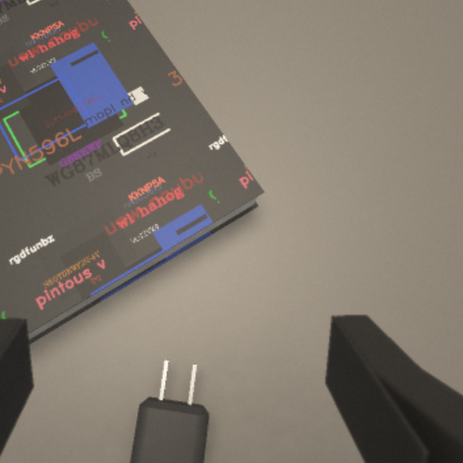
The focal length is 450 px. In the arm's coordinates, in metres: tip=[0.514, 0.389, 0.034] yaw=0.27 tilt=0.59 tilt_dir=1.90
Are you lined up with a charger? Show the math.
Charger: pixel (168, 447)
Going straight down, the gripper lands at: (189, 354)
Offset right in the image ≈ -0.009 m
Offset up in the image ≈ -0.037 m
Image right, in the arm's axes = (cos(yaw), sin(yaw)) = (cos(0.27), sin(0.27)) = (0.964, 0.267)
Image up, in the arm's axes = (-sin(yaw), cos(yaw)) = (-0.267, 0.964)
Move = offset right × image right + offset up × image up = -0.009 × (0.964, 0.267) + (-0.037) × (-0.267, 0.964) = (0.001, -0.038) m
Goal = tip + move = (0.514, 0.389) + (0.001, -0.038) = (0.515, 0.351) m
Length of the move = √(0.001² + (-0.038)²) = 0.038 m
Lined up (within 0.02 m)? 0.038 ≥ 0.02, so no
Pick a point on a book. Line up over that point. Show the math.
Book: pixel (50, 130)
Going straight down, the gripper lands at: (189, 354)
Offset right in the image ≈ -0.070 m
Offset up in the image ≈ 0.108 m
Image right, in the arm's axes = (cos(yaw), sin(yaw)) = (cos(0.27), sin(0.27)) = (0.964, 0.267)
Image up, in the arm's axes = (-sin(yaw), cos(yaw)) = (-0.267, 0.964)
Move = offset right × image right + offset up × image up = -0.070 × (0.964, 0.267) + 0.108 × (-0.267, 0.964) = (-0.096, 0.085) m
Goal = tip + move = (0.514, 0.389) + (-0.096, 0.085) = (0.418, 0.474) m
Length of the move = √((-0.096)² + 0.085²) = 0.128 m
Lined up before moving (within 0.02 m)? 0.128 ≥ 0.02, so no
